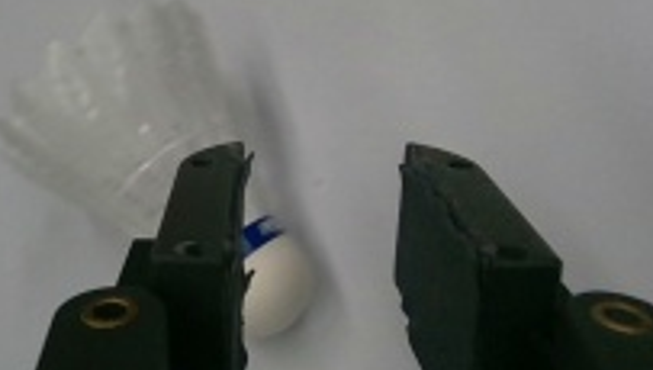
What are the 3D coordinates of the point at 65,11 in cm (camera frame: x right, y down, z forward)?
(-9.5, -6.3, 24.3)

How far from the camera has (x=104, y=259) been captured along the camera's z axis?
0.195 m

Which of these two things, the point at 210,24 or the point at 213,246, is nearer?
the point at 213,246

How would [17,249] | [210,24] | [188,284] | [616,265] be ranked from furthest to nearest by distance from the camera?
[210,24], [17,249], [616,265], [188,284]

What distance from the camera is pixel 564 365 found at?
0.234ft

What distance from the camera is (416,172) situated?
101mm

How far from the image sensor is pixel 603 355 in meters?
0.067

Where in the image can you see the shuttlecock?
(133,127)

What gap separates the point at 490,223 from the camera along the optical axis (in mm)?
83

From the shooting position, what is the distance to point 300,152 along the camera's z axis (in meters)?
0.200

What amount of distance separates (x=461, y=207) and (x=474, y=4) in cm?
14.3

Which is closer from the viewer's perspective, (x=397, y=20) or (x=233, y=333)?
(x=233, y=333)

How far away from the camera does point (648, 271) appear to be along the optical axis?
17.0 centimetres

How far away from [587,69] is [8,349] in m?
0.177

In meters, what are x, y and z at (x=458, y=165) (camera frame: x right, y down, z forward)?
(0.018, -0.003, 0.103)

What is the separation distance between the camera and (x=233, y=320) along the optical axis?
0.075 metres

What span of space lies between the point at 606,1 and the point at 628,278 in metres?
0.084
